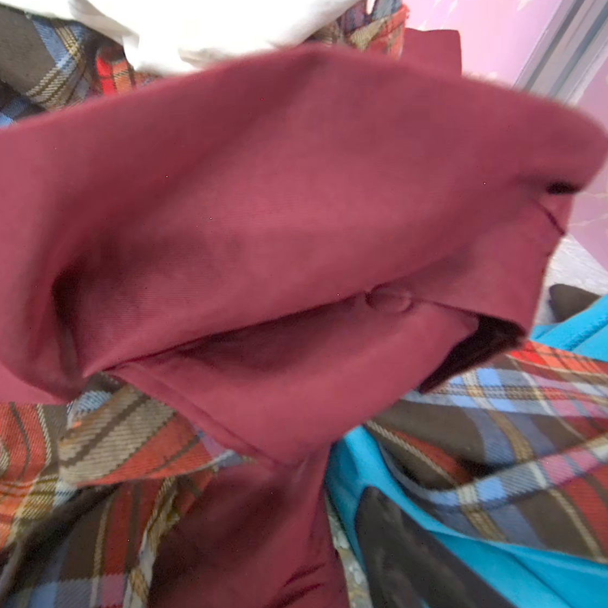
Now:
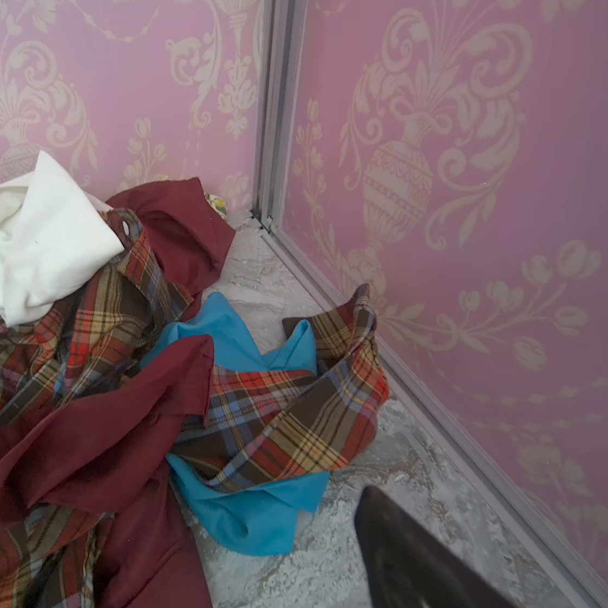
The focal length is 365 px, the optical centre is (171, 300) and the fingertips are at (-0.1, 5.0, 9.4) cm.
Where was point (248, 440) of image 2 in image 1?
[544, 449]
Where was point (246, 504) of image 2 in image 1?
[484, 570]
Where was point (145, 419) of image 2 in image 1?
[375, 296]
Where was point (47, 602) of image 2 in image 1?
[67, 564]
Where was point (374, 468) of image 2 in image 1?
out of view
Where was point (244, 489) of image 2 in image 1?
[510, 545]
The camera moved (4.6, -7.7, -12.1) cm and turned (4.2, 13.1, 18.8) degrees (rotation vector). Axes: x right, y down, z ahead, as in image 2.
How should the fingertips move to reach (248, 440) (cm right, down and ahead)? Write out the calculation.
Match in image 1: (544, 449)
Lens distortion: small
Without the rotation = (544, 449) rotated by (-4.2, -13.1, -18.8) degrees = (435, 354)
Parallax in x = 435 - 248 = 187 px
Pixels from centre = 435 - 171 = 264 px
Depth = (focal length · move right - pixels from centre · move ahead) / parallax = (365 · 4.6 - 264 · (-12.1)) / 187 = (1679 - (-3194.4)) / 187 = 4873.4 / 187 = 26.1 cm
Right of the camera ≈ 5.4 cm
Down from the camera ≈ 9.4 cm
Offset = (right, down, depth) - fingertips = (5.4, 9.4, 26.1) - (-0.1, 5.0, 9.4) = (5.5, 4.4, 16.7) cm
If I closed now, would that point be between the fingertips? no
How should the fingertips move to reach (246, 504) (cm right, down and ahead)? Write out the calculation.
Match in image 1: (484, 570)
Lens distortion: small
Without the rotation = (484, 570) rotated by (-4.2, -13.1, -18.8) degrees = (432, 472)
Parallax in x = 432 - 246 = 186 px
Pixels from centre = 432 - 171 = 261 px
Depth = (focal length · move right - pixels from centre · move ahead) / parallax = (365 · 4.6 - 261 · (-12.1)) / 186 = (1679 - (-3158.1)) / 186 = 4837.1 / 186 = 26.0 cm
Right of the camera ≈ 5.3 cm
Down from the camera ≈ 13.7 cm
Offset = (right, down, depth) - fingertips = (5.3, 13.7, 26.0) - (-0.1, 5.0, 9.4) = (5.4, 8.7, 16.6) cm
If I closed now, would that point be between the fingertips? no
